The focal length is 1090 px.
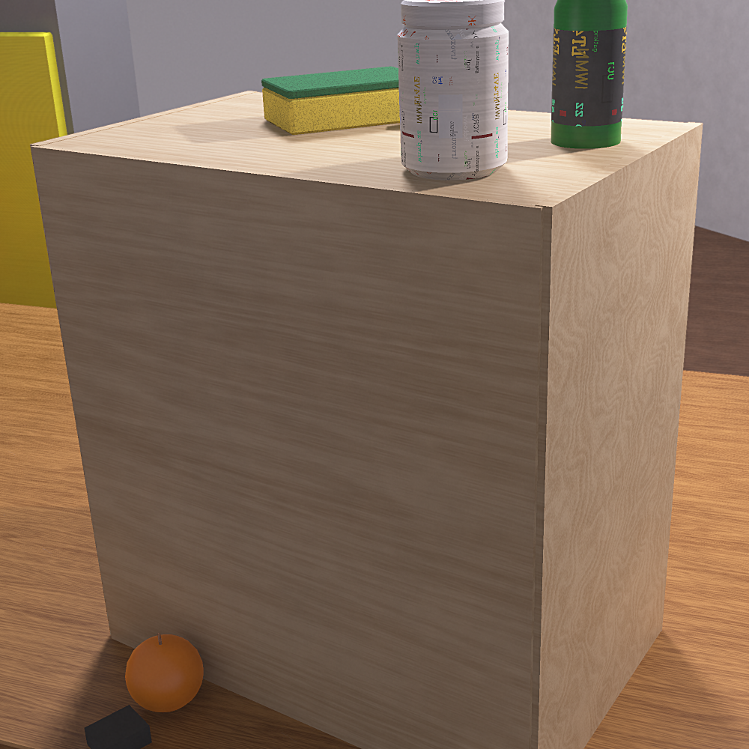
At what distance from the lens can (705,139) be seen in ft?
16.013

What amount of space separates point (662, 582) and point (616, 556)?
0.481 ft

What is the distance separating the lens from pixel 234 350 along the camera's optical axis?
0.769m

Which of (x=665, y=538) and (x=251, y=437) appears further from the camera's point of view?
(x=665, y=538)

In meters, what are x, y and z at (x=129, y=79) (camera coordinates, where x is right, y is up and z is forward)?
(-0.456, 0.550, 2.034)

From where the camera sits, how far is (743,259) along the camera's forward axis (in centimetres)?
456.9

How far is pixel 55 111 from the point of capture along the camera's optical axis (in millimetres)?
1863

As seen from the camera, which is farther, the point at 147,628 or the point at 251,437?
the point at 147,628

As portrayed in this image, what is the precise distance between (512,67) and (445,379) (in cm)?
559.7

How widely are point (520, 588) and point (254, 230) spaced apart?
0.952 feet

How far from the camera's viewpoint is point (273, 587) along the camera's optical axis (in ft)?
2.748

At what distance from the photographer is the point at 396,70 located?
2.857 ft

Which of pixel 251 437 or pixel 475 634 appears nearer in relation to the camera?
pixel 475 634

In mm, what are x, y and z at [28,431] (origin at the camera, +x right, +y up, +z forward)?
(-439, -73, 1390)

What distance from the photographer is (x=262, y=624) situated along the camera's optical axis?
2.825 ft

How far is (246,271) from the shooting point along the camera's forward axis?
0.736m

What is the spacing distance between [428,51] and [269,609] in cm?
44.3

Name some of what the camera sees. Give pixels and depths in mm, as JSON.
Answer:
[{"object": "jar", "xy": [453, 88], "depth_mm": 637}, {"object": "block", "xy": [119, 731], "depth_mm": 852}]
